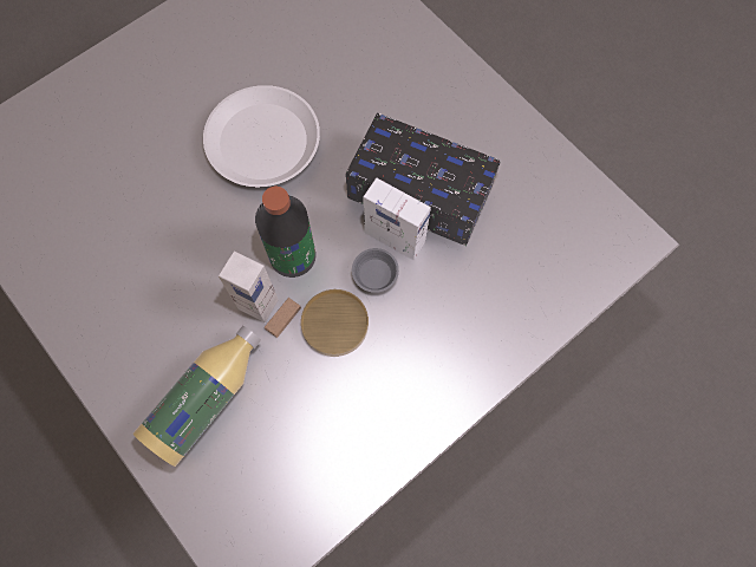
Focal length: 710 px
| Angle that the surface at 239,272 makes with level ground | 0 degrees |
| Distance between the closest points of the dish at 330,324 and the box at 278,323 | 0.7 cm |
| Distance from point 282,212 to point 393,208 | 14.1 cm |
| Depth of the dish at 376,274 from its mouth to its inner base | 1.5 cm |
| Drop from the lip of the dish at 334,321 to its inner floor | 1.2 cm |
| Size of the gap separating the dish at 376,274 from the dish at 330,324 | 1.2 cm |
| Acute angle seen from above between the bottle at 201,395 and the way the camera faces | 37 degrees |
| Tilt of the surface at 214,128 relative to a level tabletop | 45 degrees |
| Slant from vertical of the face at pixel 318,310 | 90 degrees |
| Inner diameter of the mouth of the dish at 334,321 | 8.4 cm |
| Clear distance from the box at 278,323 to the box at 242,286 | 0.6 cm |
